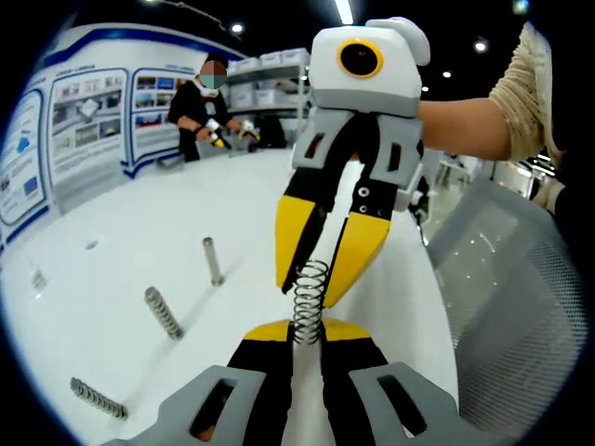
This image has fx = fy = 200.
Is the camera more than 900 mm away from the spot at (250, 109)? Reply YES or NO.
YES
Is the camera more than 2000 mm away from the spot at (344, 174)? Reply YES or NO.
NO
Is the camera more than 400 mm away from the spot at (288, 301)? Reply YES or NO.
NO
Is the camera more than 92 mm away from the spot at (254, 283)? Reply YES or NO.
YES
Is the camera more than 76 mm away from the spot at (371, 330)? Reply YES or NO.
YES
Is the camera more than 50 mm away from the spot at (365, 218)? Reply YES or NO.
YES
